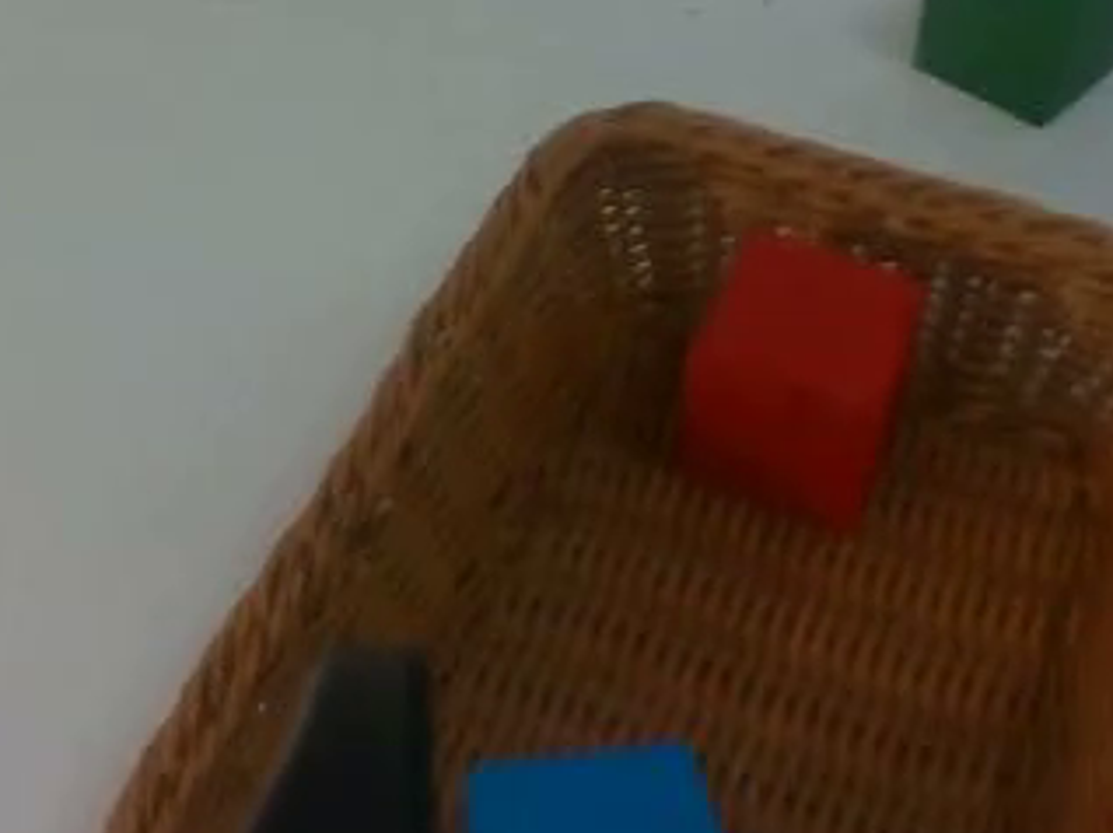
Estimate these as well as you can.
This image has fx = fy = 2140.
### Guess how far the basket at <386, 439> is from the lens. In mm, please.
Maybe 517 mm.

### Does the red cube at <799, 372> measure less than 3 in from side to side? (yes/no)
yes

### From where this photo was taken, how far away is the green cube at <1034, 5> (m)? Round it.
The depth is 0.67 m.

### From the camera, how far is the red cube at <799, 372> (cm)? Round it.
Maybe 53 cm.

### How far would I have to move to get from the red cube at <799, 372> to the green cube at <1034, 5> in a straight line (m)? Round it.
About 0.20 m.

